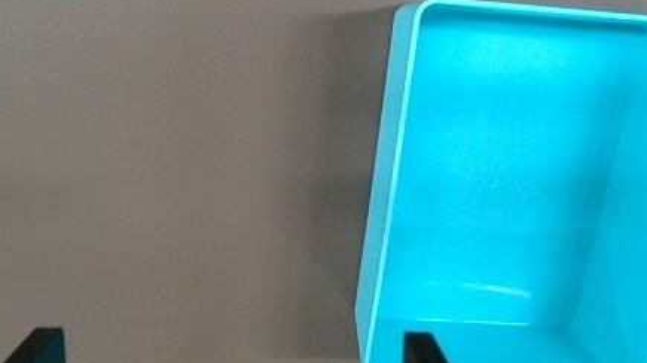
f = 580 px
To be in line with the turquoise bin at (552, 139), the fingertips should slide 26 centimeters right.
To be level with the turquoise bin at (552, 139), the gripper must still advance 35 centimeters.
